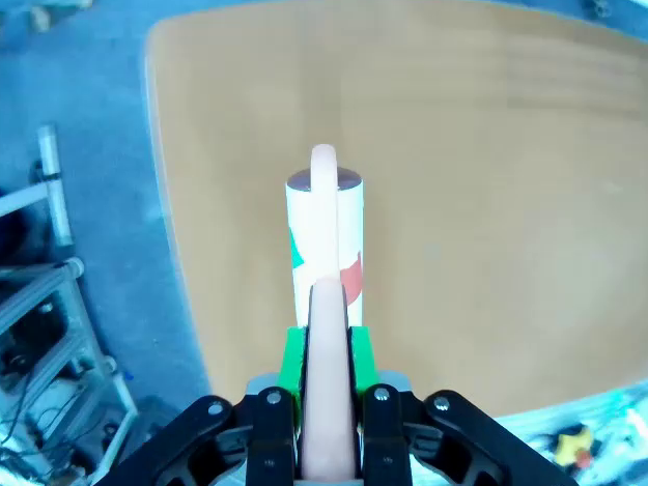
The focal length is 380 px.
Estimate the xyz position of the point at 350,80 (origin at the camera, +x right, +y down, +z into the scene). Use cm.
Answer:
(2.9, -17.5, 37.7)

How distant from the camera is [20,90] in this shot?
103.9 cm

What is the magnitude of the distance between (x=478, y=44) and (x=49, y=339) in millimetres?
1657

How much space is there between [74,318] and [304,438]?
5.006ft

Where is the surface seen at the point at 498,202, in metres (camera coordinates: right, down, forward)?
(0.208, -0.049, 0.415)

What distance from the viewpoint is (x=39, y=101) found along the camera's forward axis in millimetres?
1057

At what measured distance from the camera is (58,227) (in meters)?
1.215

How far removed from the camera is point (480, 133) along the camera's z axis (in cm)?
39.0

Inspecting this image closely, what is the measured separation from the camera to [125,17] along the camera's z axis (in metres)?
0.975

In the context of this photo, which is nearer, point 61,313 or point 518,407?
point 518,407

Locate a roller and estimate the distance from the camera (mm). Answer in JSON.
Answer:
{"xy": [325, 233], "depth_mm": 167}

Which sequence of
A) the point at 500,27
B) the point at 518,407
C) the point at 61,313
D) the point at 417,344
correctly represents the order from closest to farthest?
1. the point at 500,27
2. the point at 417,344
3. the point at 518,407
4. the point at 61,313

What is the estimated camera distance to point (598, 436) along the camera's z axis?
0.654m

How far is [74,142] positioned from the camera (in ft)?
3.658

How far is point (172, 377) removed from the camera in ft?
4.679

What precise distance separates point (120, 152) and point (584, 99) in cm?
127.8

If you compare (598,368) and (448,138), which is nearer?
(448,138)

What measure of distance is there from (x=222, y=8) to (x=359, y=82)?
176 mm
